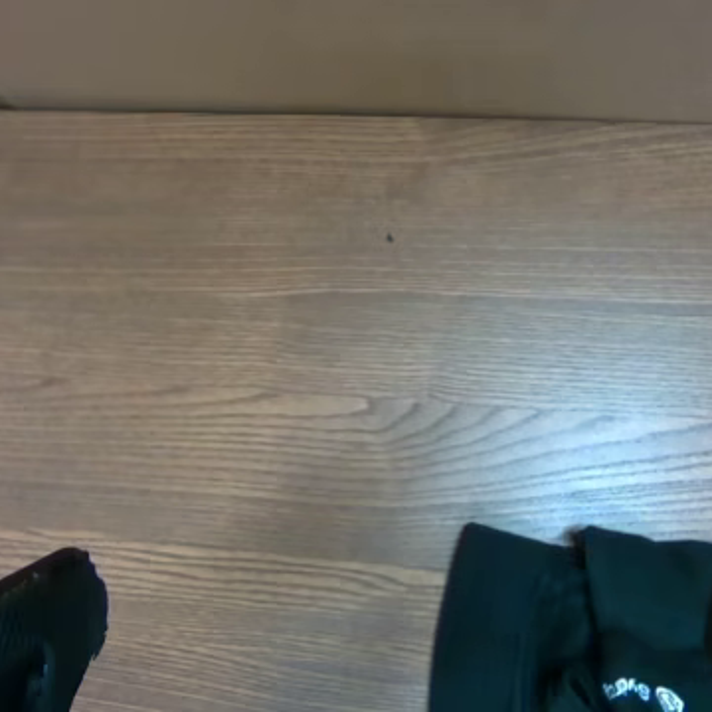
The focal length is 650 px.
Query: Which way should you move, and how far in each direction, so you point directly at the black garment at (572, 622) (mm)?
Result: 114 millimetres right, then 282 millimetres down
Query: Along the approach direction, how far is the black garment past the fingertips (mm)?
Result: 242 millimetres
